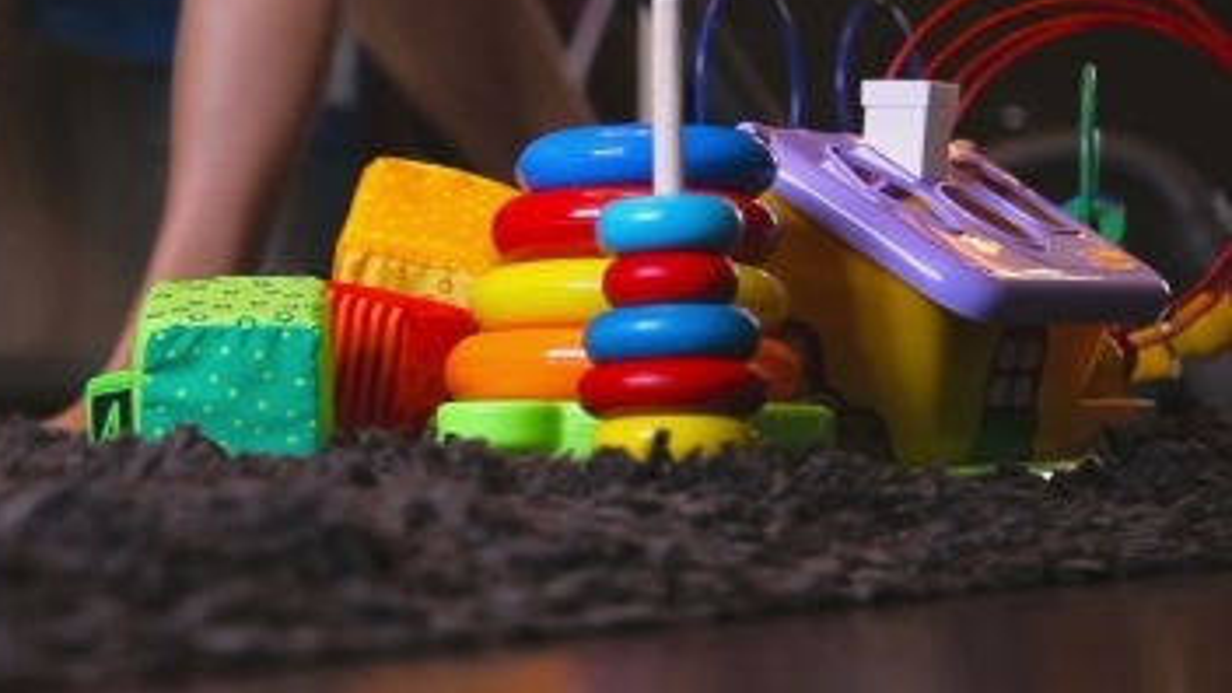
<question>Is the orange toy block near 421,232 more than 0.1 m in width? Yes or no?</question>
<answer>no</answer>
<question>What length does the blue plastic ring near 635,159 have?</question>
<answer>0.10 m</answer>
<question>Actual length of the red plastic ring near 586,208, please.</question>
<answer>0.11 m</answer>
